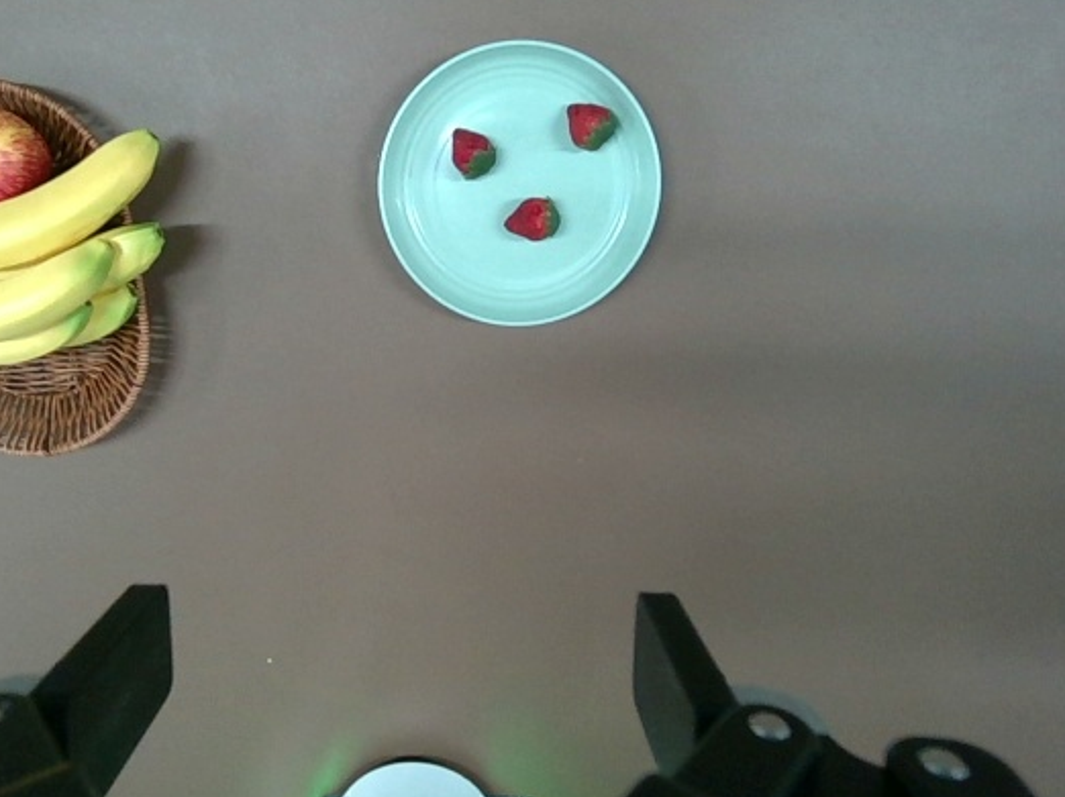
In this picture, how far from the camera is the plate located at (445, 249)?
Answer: 0.586 metres
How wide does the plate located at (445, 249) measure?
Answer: 0.200 metres
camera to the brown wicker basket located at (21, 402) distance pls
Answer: 0.621 metres
